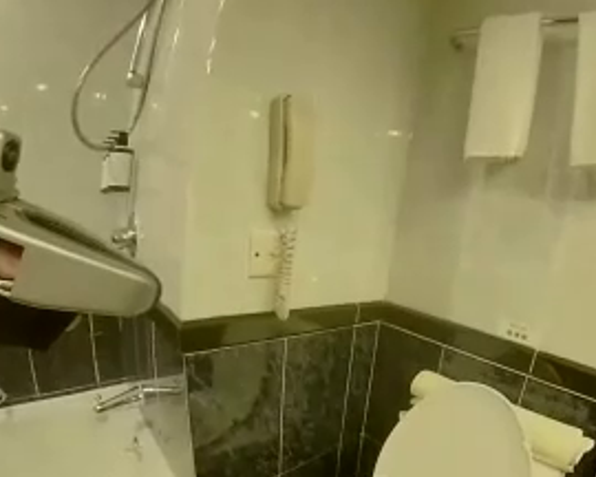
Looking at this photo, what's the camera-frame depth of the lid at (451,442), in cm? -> 52 centimetres
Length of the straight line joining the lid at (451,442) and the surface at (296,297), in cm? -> 46 centimetres
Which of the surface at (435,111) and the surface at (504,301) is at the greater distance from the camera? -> the surface at (435,111)
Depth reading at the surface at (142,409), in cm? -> 101 centimetres
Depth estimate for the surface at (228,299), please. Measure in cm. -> 66 centimetres
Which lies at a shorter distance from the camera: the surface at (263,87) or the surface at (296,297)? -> the surface at (263,87)
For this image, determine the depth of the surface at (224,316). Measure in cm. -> 65 centimetres
